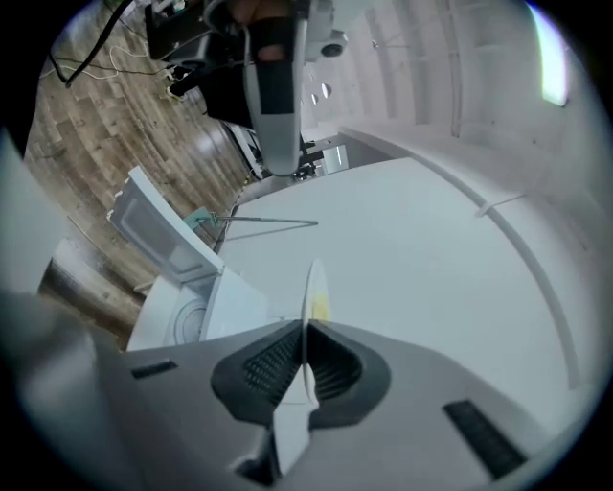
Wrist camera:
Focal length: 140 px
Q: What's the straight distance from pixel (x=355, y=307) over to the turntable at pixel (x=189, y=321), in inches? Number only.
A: 24.2
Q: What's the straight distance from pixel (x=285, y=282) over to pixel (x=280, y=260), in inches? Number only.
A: 6.1
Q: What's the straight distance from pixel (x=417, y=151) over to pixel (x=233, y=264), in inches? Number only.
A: 79.1
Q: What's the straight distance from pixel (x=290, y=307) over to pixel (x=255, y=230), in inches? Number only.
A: 27.9
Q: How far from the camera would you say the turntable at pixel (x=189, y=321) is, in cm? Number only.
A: 38.2
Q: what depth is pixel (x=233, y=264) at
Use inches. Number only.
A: 36.0
